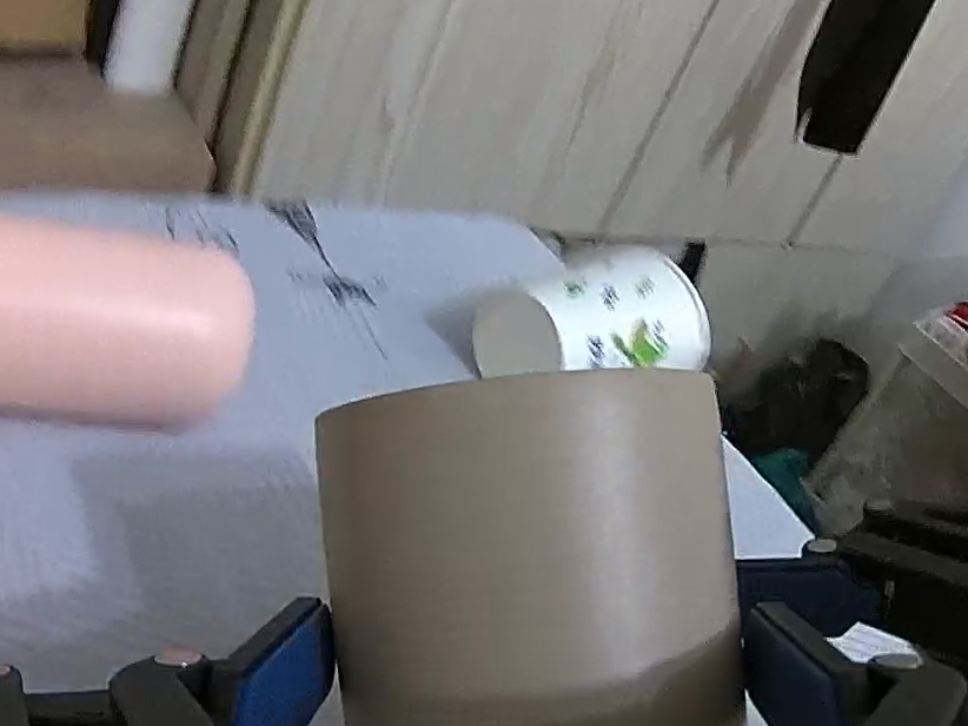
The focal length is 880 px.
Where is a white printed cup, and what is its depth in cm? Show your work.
Pixel: (622, 308)
Endpoints: (477, 316), (704, 307)
Apparent span = √((704 - 477)² + (316 - 307)²) = 227 px
True span ≈ 10.3 cm
Depth = focal length × true span / apparent span = 880 × 10.3 / 227 = 39.9 cm
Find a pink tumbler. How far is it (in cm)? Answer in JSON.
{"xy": [0, 312], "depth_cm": 22.3}
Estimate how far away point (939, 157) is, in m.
1.266
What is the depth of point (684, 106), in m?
0.854
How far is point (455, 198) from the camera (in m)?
0.785
